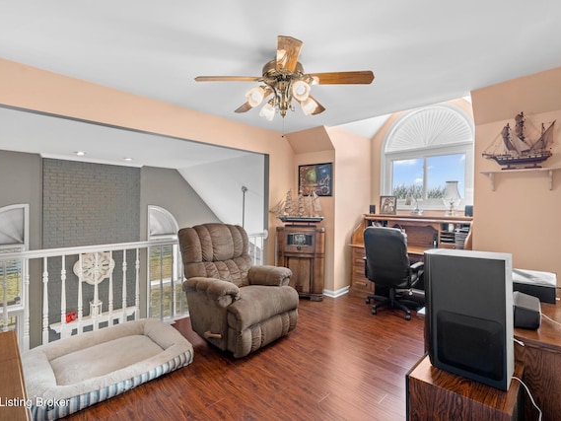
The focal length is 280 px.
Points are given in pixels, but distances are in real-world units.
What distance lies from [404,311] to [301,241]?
1.50 m

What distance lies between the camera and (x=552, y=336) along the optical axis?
1.25 meters

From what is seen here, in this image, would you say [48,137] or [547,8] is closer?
[547,8]

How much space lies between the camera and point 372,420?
1.68 m

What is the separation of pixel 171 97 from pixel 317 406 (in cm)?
289

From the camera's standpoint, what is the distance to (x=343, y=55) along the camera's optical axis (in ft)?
6.57

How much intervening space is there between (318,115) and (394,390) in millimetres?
2772

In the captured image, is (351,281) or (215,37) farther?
(351,281)

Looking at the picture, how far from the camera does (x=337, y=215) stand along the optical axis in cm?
394

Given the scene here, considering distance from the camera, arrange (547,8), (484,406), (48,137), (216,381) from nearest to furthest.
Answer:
(484,406), (547,8), (216,381), (48,137)

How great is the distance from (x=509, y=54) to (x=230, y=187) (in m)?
4.93

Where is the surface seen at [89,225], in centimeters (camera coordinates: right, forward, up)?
(-374, 535, -29)

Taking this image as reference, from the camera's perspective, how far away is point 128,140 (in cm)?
404

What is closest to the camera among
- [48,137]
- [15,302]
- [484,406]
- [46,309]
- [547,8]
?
[484,406]

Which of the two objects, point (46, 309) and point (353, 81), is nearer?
point (353, 81)

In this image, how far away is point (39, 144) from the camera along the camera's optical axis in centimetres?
419

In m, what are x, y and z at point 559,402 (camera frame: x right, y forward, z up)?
(1.16, 1.19, -0.80)

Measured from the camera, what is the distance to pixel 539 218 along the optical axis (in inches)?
95.0

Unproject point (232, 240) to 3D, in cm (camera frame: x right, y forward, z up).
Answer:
(-54, 307, -33)

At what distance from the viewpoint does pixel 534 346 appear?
122cm

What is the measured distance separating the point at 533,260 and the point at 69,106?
4155 millimetres

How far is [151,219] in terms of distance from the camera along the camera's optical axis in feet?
21.4

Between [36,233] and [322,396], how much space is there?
546cm
